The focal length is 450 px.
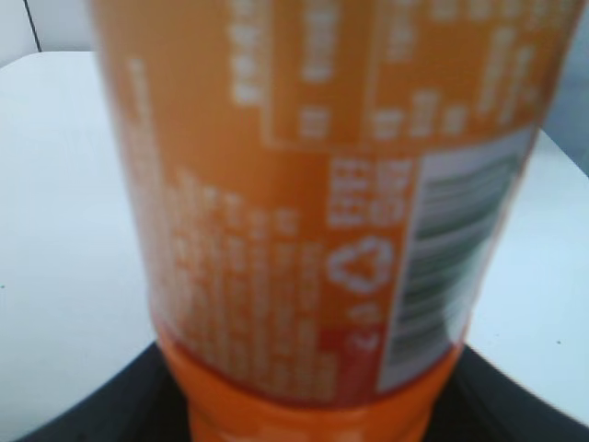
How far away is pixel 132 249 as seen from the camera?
10.68 inches

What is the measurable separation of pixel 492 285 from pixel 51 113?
0.414m

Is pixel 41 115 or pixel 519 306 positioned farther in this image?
pixel 41 115

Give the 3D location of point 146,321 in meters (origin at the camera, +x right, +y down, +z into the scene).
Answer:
(-0.073, 0.057, 0.225)

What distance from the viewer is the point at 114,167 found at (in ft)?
1.163

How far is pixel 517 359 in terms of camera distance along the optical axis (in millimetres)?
205

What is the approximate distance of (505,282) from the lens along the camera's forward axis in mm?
245

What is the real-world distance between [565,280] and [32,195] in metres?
0.341

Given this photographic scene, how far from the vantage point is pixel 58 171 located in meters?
0.348

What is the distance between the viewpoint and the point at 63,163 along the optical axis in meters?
0.359

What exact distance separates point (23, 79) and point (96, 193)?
29.3cm

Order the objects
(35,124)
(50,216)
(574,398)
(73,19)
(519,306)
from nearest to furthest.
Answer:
(574,398), (519,306), (50,216), (35,124), (73,19)

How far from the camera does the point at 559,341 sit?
0.213 metres

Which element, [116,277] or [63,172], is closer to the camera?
[116,277]

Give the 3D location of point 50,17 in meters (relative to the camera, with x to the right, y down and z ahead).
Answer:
(-0.315, -0.242, 0.588)

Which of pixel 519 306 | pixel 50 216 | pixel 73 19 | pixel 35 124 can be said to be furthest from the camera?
pixel 73 19

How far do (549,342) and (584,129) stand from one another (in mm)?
534

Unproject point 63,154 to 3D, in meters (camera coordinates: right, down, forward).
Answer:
(-0.189, -0.042, 0.372)

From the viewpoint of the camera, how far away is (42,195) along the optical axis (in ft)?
1.050

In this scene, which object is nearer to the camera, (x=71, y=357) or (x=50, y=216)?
(x=71, y=357)

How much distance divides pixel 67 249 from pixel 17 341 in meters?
0.068

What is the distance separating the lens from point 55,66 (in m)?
0.557

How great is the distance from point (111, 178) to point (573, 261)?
0.310m
